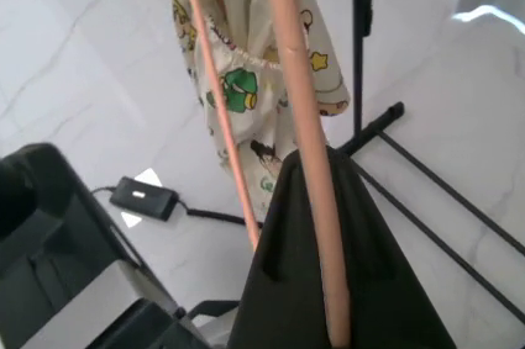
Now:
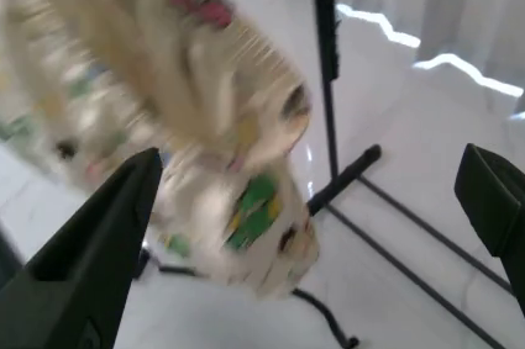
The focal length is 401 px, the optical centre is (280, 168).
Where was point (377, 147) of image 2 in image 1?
[401, 104]
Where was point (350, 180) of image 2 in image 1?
[371, 136]
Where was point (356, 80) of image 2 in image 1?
[388, 35]
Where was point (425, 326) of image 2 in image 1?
[434, 275]
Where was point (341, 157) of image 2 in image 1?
[365, 113]
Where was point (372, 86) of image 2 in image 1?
[403, 41]
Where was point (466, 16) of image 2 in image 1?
out of view
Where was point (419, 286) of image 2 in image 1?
[432, 239]
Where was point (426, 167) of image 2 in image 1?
[450, 126]
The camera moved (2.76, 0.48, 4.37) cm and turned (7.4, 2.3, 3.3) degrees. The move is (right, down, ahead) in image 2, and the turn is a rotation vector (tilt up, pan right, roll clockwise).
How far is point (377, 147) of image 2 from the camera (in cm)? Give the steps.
Match in image 1: (401, 104)
Lens distortion: small
Without the rotation = (401, 104) rotated by (-7.4, -2.3, -3.3) degrees = (380, 151)
Parallax in y = 151 - 147 = 4 px, too small to triangulate
Estimated depth ≈ 128.8 cm
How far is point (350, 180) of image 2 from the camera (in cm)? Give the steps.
Match in image 1: (371, 136)
Lens distortion: small
Without the rotation = (371, 136) rotated by (-7.4, -2.3, -3.3) degrees = (354, 183)
Parallax in x = 354 - 350 = 4 px, too small to triangulate
Estimated depth ≈ 125.5 cm
